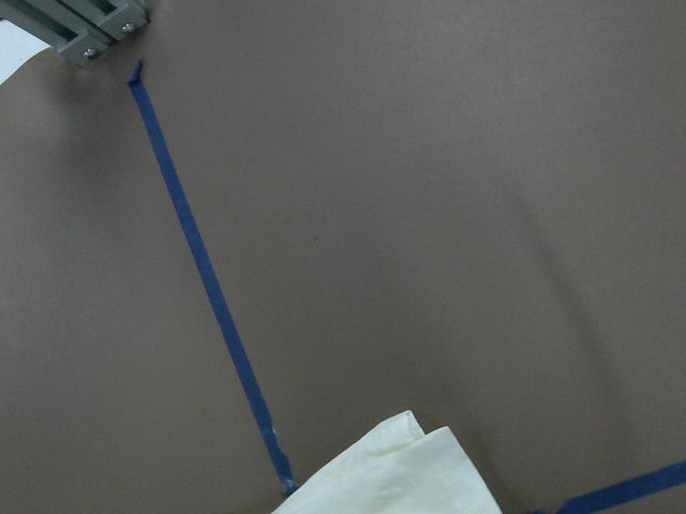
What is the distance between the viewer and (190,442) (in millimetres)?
307

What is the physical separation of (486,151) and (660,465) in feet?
0.596

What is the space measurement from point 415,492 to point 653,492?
0.383ft

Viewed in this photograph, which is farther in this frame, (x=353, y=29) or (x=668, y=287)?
(x=353, y=29)

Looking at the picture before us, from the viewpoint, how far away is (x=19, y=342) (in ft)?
1.136

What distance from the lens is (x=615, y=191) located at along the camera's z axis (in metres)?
0.258

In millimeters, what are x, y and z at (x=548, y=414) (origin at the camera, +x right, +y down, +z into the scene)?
(106, 83, 257)

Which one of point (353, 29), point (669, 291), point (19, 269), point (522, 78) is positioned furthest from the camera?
point (19, 269)

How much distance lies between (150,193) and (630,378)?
303 mm

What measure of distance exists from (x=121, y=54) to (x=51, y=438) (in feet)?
0.877

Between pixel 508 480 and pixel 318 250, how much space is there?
0.532 feet

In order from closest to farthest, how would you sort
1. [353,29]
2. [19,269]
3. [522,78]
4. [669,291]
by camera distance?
1. [669,291]
2. [522,78]
3. [353,29]
4. [19,269]

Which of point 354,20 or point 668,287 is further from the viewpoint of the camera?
point 354,20

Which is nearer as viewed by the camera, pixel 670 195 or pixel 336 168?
pixel 670 195

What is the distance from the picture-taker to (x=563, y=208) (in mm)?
264

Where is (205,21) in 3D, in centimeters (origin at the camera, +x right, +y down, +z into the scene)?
(-9.2, -15.5, 32.9)

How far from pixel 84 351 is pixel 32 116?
0.177 m

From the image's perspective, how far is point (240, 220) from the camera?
1.022ft

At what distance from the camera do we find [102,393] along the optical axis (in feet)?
1.070

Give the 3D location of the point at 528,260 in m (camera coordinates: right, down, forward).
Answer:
(0.099, 0.003, 0.266)

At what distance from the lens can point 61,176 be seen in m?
0.349

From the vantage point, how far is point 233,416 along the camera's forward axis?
0.990 feet

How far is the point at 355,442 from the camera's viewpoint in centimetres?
28.1
